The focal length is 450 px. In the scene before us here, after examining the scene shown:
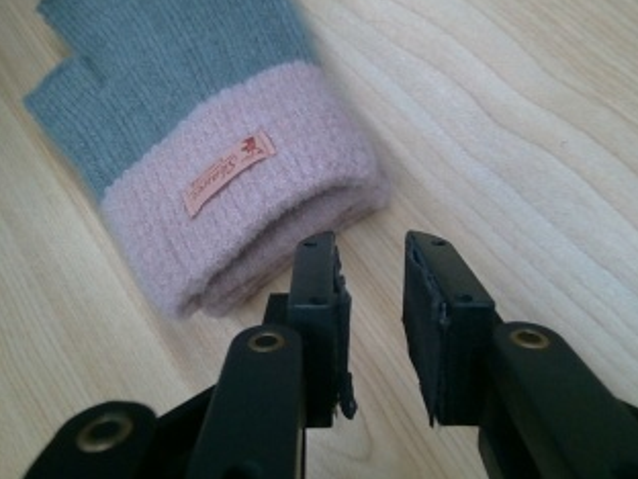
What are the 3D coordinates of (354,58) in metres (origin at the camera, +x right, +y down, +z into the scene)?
(0.014, -0.070, 0.171)

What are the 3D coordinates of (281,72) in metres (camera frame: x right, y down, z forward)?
(-0.012, -0.054, 0.143)

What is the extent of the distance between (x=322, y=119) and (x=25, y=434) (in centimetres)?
15.1

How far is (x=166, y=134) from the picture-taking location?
152 mm

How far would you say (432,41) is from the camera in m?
0.168

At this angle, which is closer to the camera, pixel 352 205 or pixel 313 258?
pixel 313 258

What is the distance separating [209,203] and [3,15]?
16.0 cm

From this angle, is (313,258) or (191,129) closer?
(313,258)

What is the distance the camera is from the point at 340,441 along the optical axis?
0.468ft

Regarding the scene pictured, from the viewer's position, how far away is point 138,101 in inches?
6.46

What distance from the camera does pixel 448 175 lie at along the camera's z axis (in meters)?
0.157

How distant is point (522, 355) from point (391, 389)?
85mm

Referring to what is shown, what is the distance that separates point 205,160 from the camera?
13.6 cm

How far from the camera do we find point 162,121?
0.157 metres

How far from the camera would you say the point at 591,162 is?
15.0 cm

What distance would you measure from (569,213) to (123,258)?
16.0 centimetres

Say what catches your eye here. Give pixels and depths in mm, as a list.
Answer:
- pink cuff (248,228): 124 mm
